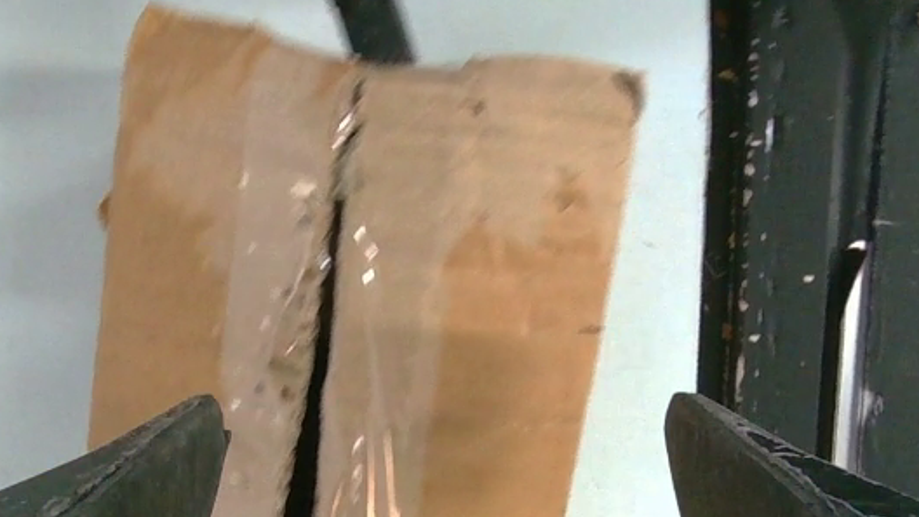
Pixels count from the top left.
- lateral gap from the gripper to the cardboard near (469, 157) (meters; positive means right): 0.006
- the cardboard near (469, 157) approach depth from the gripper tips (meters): 0.061
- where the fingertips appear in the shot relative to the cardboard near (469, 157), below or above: below
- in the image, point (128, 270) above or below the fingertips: above
